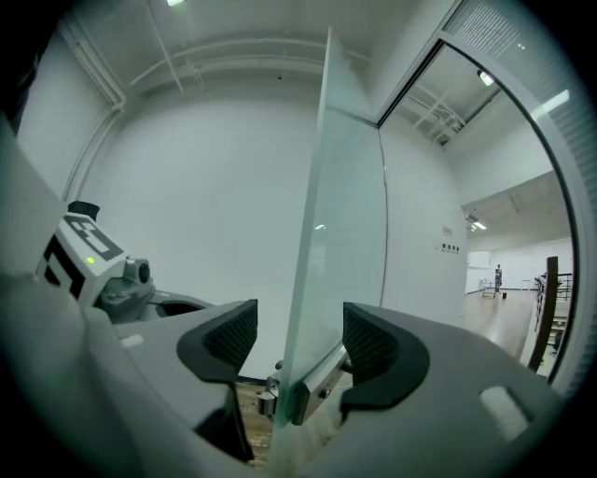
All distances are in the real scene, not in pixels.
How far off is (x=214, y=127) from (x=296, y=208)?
1.12 m

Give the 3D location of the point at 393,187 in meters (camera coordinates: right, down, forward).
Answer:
(0.597, -0.312, 0.774)

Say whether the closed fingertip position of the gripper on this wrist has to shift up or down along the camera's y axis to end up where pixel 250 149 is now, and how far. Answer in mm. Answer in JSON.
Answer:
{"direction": "up", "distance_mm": 763}

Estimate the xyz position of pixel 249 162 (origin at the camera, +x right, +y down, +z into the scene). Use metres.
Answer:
(-0.392, -0.577, 1.003)

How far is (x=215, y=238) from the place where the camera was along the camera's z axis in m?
0.89

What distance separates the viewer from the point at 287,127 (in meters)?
1.10

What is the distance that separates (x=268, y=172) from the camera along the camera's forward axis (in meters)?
1.01

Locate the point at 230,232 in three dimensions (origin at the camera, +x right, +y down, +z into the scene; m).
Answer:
(-0.471, -0.022, 0.913)

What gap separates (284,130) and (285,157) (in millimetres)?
323

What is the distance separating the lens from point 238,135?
102.1 centimetres

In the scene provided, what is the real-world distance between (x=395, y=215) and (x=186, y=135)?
184.4 centimetres

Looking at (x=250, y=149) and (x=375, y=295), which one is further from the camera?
(x=250, y=149)

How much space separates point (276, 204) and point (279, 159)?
397 millimetres

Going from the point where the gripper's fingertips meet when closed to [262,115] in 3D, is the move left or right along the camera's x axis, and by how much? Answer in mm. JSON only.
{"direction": "left", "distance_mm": 348}

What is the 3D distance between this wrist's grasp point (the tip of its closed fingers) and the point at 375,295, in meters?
0.85

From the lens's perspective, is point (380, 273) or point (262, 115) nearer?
point (380, 273)

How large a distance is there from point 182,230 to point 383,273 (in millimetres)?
1395

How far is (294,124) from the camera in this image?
44.08 inches

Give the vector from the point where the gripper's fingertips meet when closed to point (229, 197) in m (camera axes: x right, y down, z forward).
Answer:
(-0.504, -0.334, 0.836)

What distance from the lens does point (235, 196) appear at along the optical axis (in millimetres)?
951

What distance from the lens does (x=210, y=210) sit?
90.7 cm

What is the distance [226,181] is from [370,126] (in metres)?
1.28

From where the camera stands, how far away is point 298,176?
40.92 inches

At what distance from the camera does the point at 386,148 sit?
852mm
